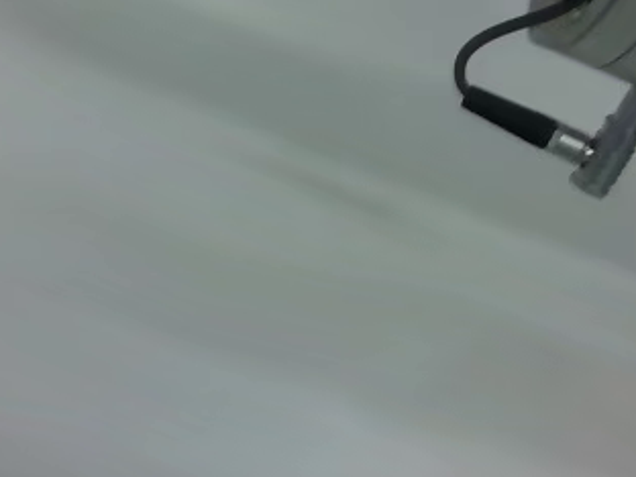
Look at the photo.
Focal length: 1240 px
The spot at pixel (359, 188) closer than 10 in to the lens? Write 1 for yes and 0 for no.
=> 0
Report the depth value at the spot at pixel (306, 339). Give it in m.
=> That's 0.411 m.
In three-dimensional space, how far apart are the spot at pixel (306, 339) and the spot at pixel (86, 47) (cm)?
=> Looks like 15.5 cm.
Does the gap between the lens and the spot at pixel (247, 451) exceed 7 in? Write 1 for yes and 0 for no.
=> 1
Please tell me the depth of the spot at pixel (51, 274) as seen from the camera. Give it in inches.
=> Depth: 15.8 in.
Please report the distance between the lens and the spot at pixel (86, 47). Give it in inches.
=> 18.9 in.
